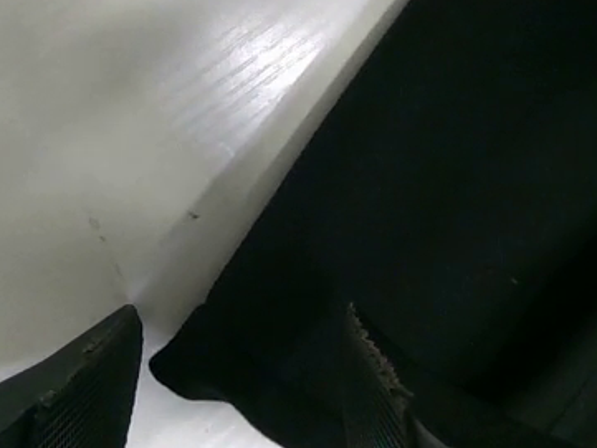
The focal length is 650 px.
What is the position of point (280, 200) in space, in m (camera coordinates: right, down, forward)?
(-0.004, -0.005, 0.154)

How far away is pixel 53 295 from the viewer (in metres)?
0.13

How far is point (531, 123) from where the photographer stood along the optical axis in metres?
0.18

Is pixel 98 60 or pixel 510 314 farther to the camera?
pixel 510 314

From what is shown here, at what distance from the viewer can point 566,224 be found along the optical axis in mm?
200

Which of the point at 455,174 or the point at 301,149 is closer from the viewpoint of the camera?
the point at 301,149

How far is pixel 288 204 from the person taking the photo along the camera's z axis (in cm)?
15.6

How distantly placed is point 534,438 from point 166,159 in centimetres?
8.9

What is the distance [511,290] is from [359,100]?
8.2 centimetres

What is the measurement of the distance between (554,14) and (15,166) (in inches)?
5.29

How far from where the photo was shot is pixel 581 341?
0.21 m

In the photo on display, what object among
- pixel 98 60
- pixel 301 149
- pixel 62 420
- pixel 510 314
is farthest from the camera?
pixel 510 314

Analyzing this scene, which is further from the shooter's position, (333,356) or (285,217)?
(333,356)

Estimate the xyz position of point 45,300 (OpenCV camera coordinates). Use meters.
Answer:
(-0.053, 0.016, 0.134)

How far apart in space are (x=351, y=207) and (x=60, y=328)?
75 mm

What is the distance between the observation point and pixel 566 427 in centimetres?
22.9

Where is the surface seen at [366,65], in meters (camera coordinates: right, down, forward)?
(0.015, -0.036, 0.151)

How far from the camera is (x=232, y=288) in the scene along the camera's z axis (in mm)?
158

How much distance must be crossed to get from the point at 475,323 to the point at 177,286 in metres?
0.09

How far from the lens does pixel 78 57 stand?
0.384 ft

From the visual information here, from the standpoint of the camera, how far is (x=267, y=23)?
0.442ft

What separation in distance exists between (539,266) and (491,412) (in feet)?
0.39

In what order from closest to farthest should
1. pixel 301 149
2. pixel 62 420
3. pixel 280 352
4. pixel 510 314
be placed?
pixel 62 420
pixel 301 149
pixel 280 352
pixel 510 314
